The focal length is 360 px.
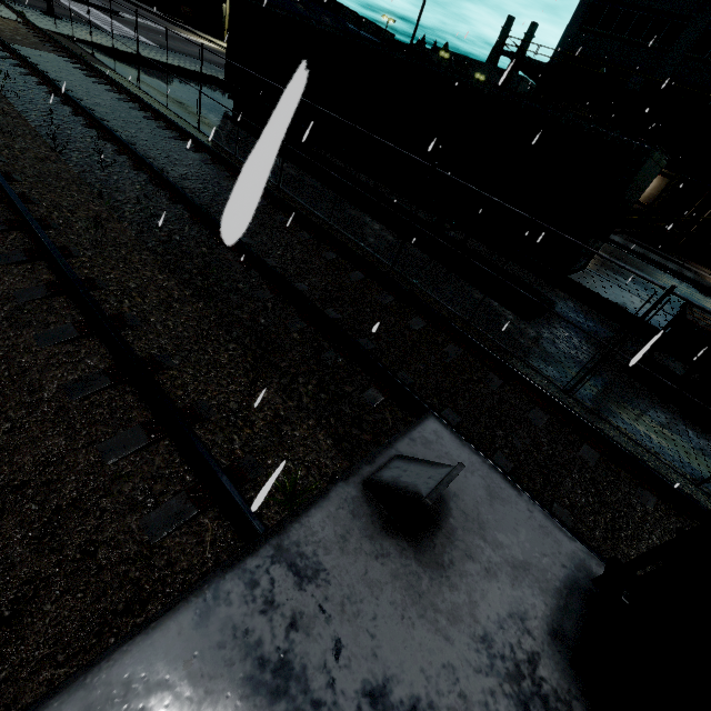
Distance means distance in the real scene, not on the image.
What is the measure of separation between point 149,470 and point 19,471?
820 mm

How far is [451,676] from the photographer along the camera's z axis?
3.90 ft

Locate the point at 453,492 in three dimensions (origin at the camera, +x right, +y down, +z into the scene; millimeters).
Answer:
(487, 679, 1760)

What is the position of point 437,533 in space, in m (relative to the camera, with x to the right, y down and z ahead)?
(0.36, 0.78, 1.56)

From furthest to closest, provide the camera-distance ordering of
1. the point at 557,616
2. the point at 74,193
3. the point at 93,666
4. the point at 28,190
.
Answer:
the point at 74,193 → the point at 28,190 → the point at 557,616 → the point at 93,666

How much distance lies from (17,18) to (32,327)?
19.3 meters

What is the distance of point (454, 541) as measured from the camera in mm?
1562

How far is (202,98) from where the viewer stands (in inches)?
663

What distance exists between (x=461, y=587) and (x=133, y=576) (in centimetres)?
212

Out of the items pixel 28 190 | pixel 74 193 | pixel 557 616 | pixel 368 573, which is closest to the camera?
pixel 368 573

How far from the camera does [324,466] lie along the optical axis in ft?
11.4

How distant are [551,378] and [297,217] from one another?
599 cm

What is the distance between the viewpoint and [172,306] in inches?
176

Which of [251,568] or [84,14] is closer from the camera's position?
[251,568]

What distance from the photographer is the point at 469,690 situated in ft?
3.85

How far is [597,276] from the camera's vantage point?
13.0 meters

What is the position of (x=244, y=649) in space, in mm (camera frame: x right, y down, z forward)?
(-334, 888, 1074)

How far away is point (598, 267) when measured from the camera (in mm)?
15555

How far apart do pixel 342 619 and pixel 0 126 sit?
1003cm

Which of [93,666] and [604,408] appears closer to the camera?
[93,666]

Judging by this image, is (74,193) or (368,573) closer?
(368,573)

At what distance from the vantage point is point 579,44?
2872 centimetres

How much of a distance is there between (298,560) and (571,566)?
129 cm
